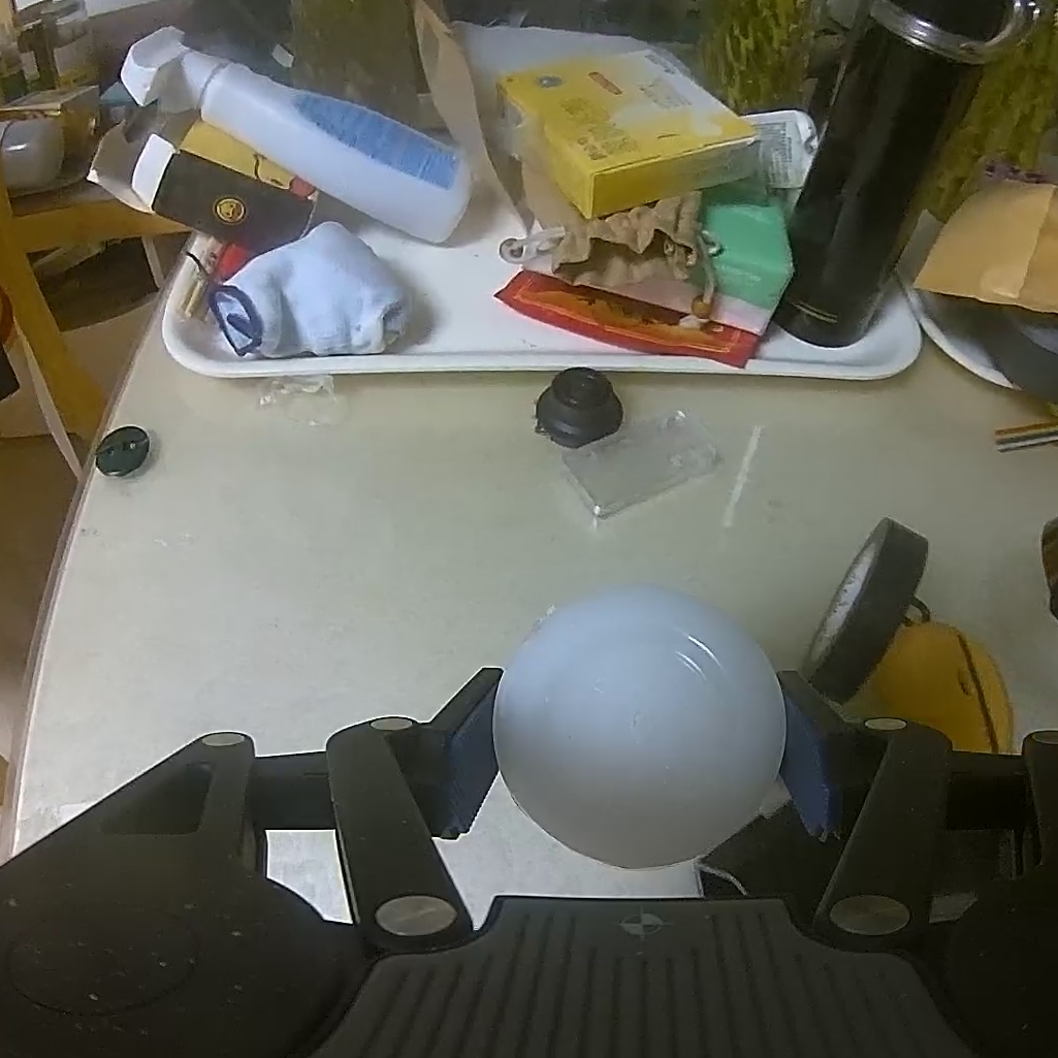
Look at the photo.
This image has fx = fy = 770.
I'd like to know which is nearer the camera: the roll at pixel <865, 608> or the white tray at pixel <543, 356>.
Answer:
roll
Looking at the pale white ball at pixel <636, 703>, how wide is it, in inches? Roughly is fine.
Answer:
2
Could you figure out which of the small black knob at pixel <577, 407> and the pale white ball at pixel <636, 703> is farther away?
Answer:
small black knob
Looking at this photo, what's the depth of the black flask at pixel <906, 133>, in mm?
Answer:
320
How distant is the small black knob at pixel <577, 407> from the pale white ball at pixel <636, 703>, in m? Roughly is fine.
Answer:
0.24
